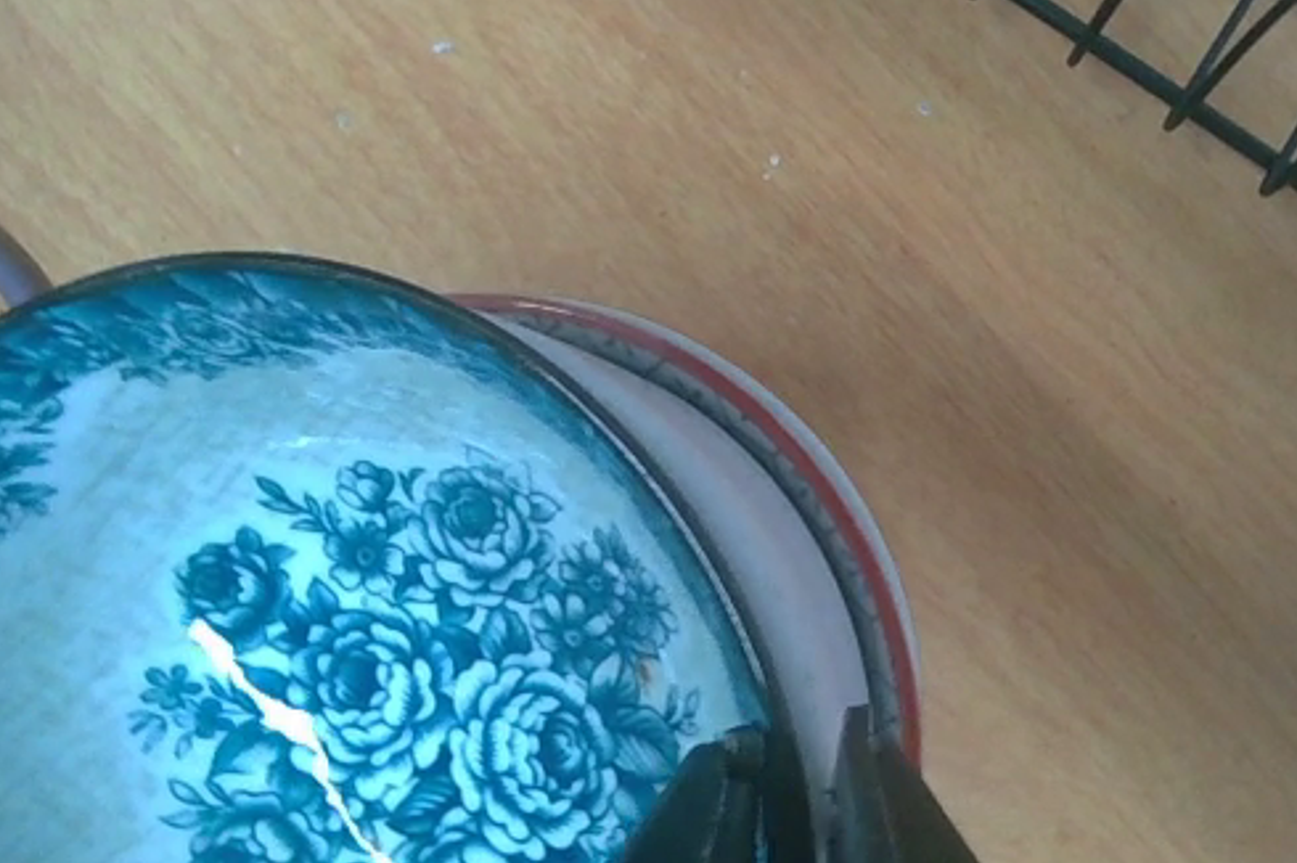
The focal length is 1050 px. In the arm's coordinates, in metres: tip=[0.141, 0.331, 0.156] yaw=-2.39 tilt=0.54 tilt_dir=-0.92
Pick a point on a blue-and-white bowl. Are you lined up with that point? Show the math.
Blue-and-white bowl: at (345, 673)
Spot straight below the gripper: (793, 795)
Gap right in the image ~ -0.057 m
Gap up in the image ~ 0.004 m
Image right, in the arm's axes = (cos(yaw), sin(yaw)) = (cos(-2.39), sin(-2.39)) = (-0.731, -0.683)
Image up, in the arm's axes = (-sin(yaw), cos(yaw)) = (0.683, -0.731)
Move = gap right * image right + gap up * image up = -0.057 * (-0.731, -0.683) + 0.004 * (0.683, -0.731) = (0.044, 0.036) m
Goal = tip + move = (0.141, 0.331) + (0.044, 0.036) = (0.185, 0.367) m
Length of the move = sqrt(0.044**2 + 0.036**2) = 0.057 m
Lined up (within 0.02 m)? 0.057 >= 0.02, so no
